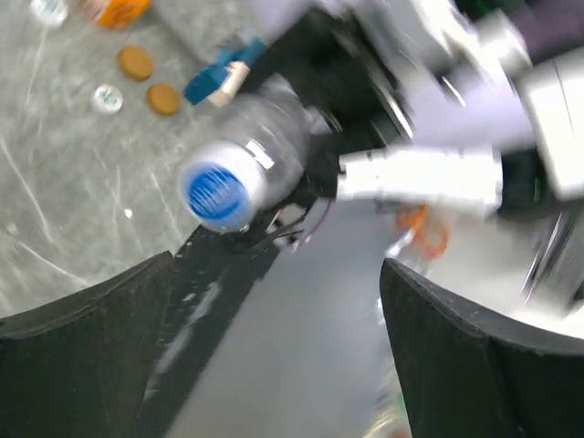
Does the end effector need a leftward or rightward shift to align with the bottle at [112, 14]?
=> Left, judging by the image.
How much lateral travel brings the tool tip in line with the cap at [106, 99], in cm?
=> 20.1 centimetres to the left, more or less.
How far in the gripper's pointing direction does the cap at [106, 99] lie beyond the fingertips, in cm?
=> That'd be 26.7 centimetres.
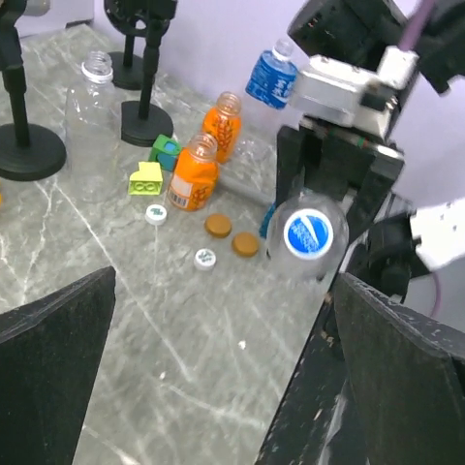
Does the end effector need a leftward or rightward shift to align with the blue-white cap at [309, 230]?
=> Right, judging by the image.
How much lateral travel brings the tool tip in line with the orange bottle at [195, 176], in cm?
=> 6.1 centimetres to the left, more or less.
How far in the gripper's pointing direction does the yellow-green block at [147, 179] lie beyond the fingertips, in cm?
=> That'd be 33.1 centimetres.
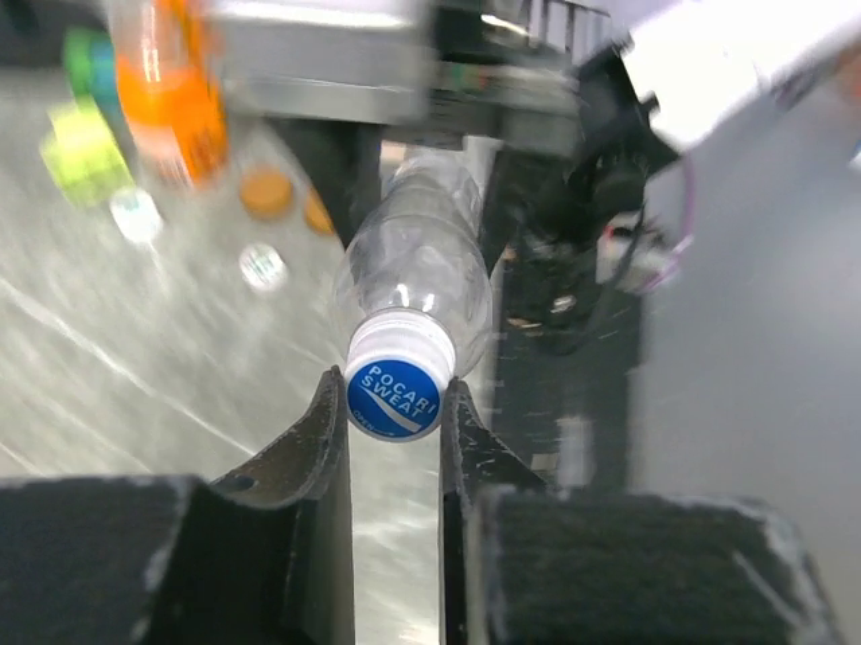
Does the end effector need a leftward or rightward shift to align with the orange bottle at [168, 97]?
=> Left, judging by the image.
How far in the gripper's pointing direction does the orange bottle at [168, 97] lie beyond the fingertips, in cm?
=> That'd be 24.2 centimetres.
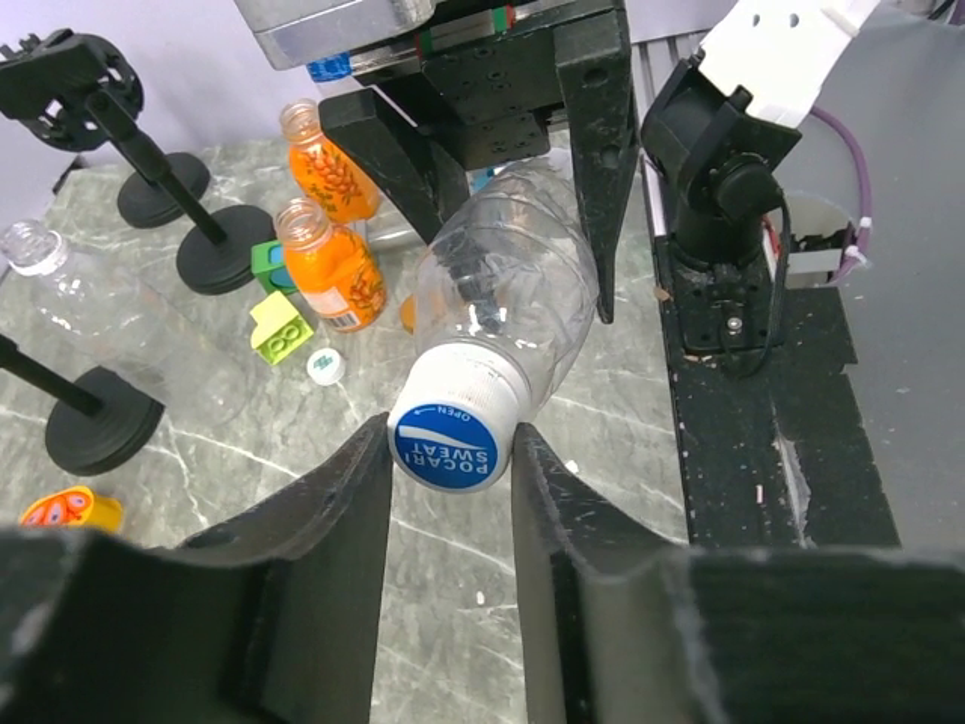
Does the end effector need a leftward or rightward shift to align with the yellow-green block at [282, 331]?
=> Left, judging by the image.
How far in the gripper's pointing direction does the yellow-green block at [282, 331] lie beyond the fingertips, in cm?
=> That'd be 26.1 centimetres.
